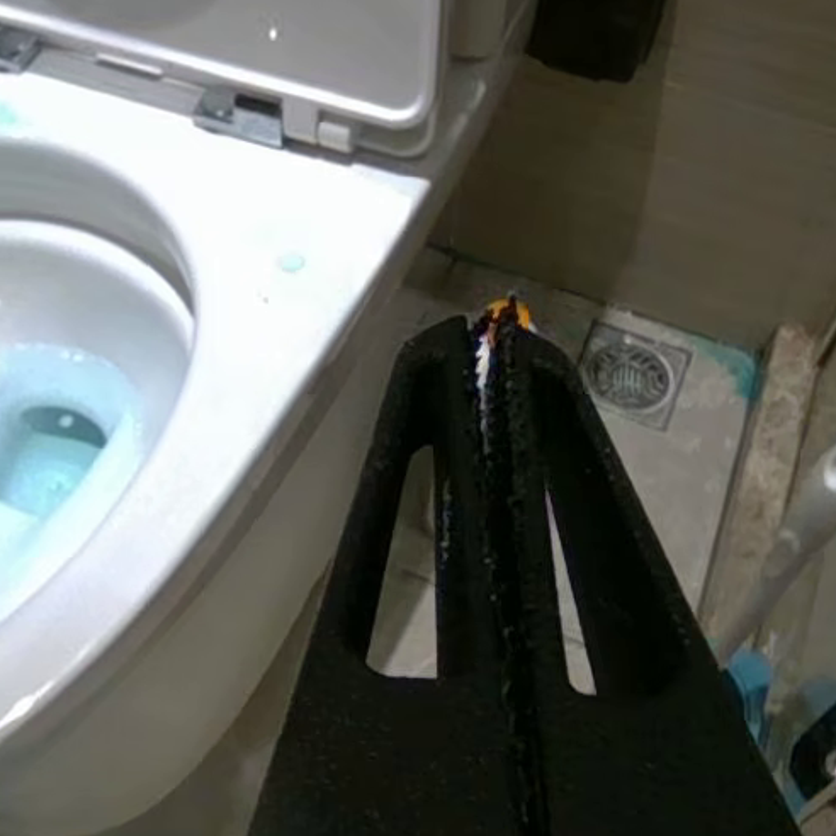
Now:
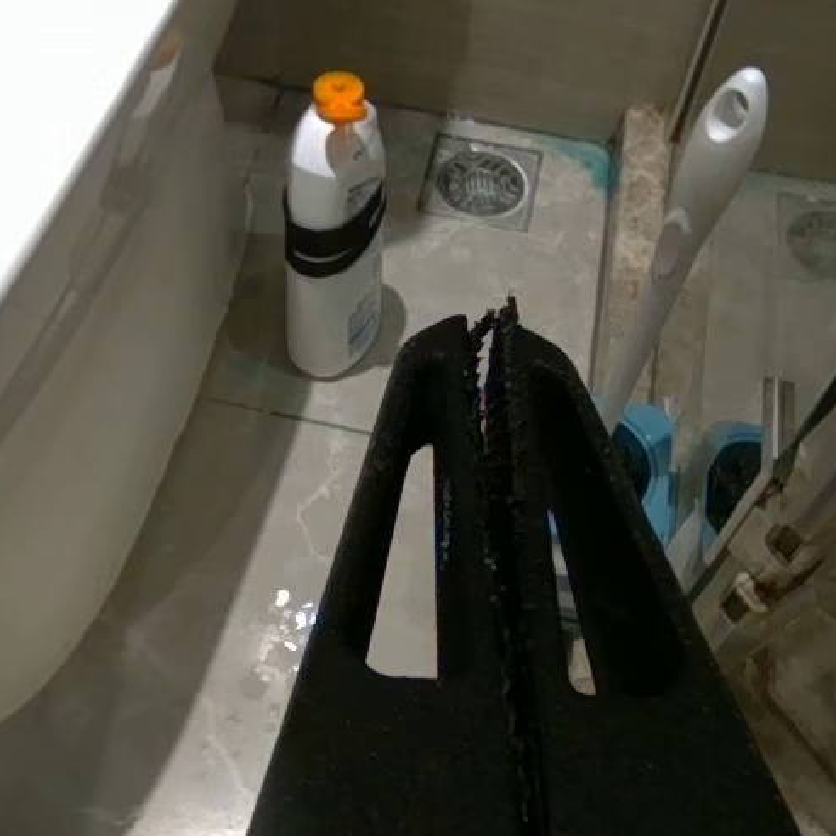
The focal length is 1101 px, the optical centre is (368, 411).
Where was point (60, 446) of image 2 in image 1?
[215, 601]
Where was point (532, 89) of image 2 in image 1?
[690, 294]
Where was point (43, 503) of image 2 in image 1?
[192, 650]
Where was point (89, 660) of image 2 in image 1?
[206, 781]
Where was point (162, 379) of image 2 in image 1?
[309, 537]
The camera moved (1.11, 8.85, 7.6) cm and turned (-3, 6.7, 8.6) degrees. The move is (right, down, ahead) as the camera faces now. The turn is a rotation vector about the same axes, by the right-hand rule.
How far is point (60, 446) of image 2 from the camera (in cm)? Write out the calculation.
In image 1: (215, 601)
Lens distortion: small
Corrected for the turn = (215, 601) rotated by (3, -6.7, -8.6) degrees = (110, 576)
Parallax in y = 576 - 446 = 130 px
Pixels from centre = 576 - 411 = 165 px
Depth = (focal length * move down - pixels from centre * move ahead) / parallax = (1101 * 8.85 - 165 * 7.6) / 130 = (9743.85 - 1254) / 130 = 8489.85 / 130 = 65.3 cm
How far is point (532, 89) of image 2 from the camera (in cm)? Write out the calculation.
In image 1: (690, 294)
Lens distortion: small
Corrected for the turn = (690, 294) rotated by (3, -6.7, -8.6) degrees = (532, 203)
Parallax in y = 203 - 89 = 114 px
Pixels from centre = 203 - 411 = -208 px
Depth = (focal length * move down - pixels from centre * move ahead) / parallax = (1101 * 8.85 - (-208) * 7.6) / 114 = (9743.85 - (-1580.8)) / 114 = 11324.65 / 114 = 99.3 cm
